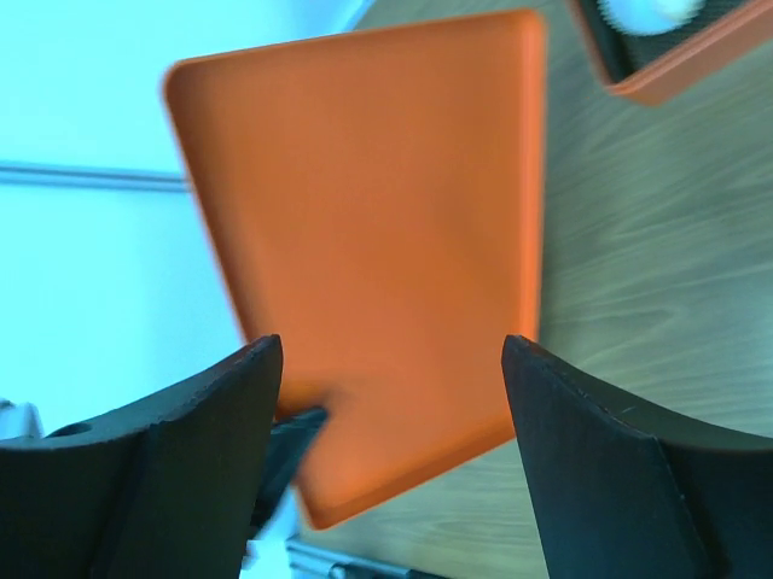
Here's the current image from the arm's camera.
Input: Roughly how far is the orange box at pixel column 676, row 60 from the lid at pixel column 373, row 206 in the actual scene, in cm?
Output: The segment joining the orange box at pixel column 676, row 60 and the lid at pixel column 373, row 206 has a length of 22 cm.
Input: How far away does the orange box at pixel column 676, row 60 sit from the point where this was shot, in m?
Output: In camera coordinates, the orange box at pixel column 676, row 60 has a depth of 0.31 m.
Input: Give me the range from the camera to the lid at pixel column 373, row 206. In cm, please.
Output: The depth of the lid at pixel column 373, row 206 is 28 cm.
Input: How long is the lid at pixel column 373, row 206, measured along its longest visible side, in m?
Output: The real-world length of the lid at pixel column 373, row 206 comes to approximately 0.30 m.
